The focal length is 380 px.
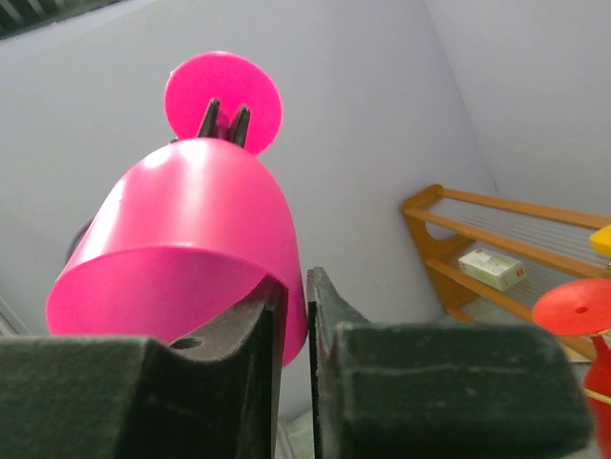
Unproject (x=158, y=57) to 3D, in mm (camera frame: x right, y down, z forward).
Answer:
(-283, -311, 686)

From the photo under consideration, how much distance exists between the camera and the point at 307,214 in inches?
31.27

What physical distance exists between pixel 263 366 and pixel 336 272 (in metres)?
0.749

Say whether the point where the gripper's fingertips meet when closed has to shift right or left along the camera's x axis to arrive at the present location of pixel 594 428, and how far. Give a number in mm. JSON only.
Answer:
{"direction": "right", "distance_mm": 25}

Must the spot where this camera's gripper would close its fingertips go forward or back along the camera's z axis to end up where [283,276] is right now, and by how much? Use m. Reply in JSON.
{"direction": "back", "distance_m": 0.031}

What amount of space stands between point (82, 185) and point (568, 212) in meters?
0.793

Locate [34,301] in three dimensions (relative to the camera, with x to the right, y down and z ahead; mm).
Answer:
(-514, 138, 687)

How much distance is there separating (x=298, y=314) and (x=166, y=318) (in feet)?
0.210

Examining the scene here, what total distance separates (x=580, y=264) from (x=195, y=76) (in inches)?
17.01

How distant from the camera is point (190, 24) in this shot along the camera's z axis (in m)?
0.692

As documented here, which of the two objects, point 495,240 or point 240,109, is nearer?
point 240,109

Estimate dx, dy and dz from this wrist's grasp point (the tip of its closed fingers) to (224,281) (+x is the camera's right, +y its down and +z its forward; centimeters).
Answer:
(-3.6, 0.8, 2.0)

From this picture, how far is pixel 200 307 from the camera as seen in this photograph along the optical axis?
0.544ft

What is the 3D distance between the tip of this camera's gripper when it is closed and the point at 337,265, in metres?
0.683

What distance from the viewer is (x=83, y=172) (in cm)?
67.9

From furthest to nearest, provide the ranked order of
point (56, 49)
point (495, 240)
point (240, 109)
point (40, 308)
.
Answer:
point (40, 308) > point (56, 49) > point (495, 240) > point (240, 109)

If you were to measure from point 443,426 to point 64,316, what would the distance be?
0.137 meters

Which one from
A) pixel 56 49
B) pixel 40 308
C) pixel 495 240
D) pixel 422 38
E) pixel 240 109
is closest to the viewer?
pixel 240 109

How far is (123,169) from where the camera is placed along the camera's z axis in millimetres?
696

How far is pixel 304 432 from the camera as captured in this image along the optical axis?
0.782 m

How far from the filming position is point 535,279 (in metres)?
0.642

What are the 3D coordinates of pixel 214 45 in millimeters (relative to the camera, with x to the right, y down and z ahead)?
(-186, -343, 707)

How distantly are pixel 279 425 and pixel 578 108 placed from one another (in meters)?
0.859

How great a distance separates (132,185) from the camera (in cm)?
12.4

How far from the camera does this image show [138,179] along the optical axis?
125 mm

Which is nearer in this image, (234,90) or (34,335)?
(234,90)

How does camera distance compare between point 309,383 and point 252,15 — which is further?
point 309,383
